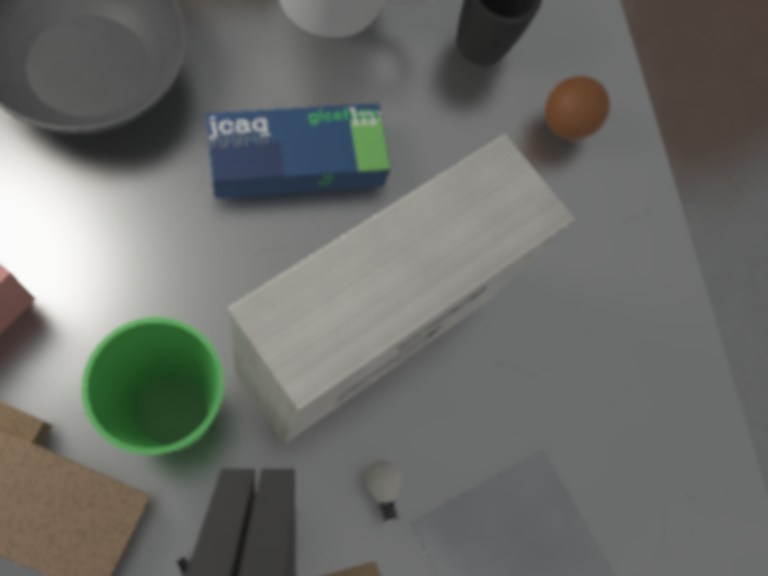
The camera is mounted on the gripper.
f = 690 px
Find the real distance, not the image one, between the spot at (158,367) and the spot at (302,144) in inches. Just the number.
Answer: 7.1
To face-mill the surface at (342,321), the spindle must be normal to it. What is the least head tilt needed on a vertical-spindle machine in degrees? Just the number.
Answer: 0
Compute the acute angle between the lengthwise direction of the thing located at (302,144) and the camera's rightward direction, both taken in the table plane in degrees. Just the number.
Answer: 9
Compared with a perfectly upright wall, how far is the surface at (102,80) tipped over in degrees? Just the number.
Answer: 90
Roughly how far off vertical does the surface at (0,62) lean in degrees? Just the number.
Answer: 48
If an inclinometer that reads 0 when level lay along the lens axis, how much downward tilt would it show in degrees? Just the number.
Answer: 68
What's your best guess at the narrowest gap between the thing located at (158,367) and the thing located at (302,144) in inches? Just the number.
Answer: 4.8
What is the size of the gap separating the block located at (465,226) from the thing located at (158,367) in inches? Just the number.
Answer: 0.4
